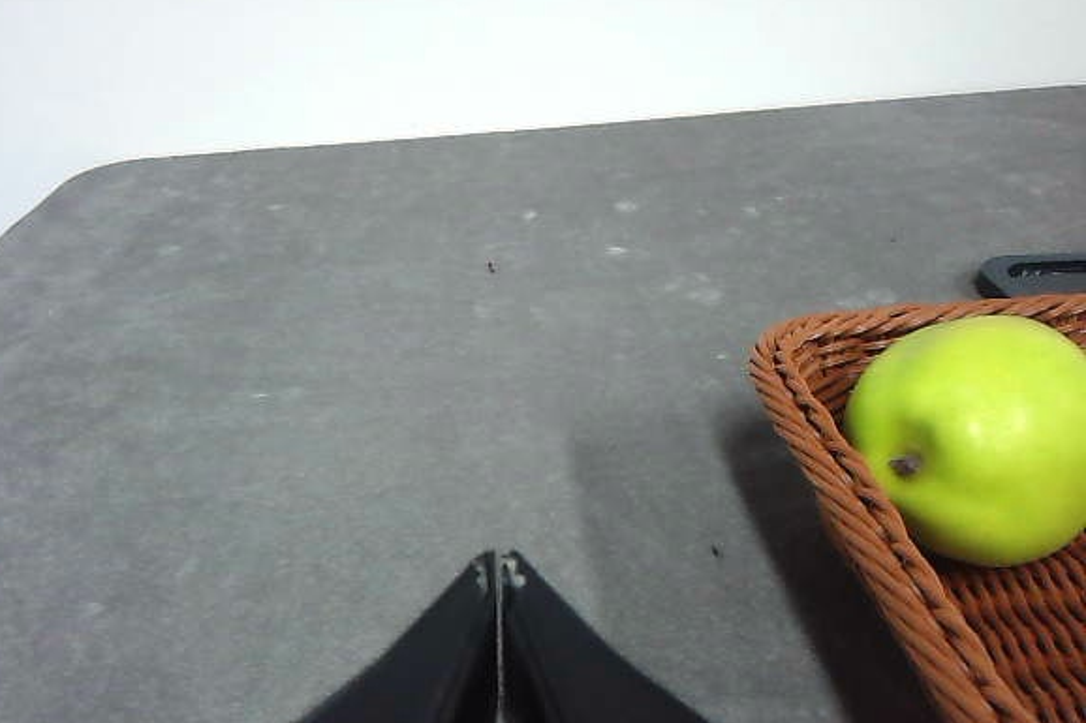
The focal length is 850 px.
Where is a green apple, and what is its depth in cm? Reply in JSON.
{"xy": [966, 415], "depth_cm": 22.9}
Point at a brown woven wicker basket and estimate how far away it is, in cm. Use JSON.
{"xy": [1021, 646], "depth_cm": 23.9}
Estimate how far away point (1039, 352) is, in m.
0.238
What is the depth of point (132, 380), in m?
0.421
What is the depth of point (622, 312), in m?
0.448
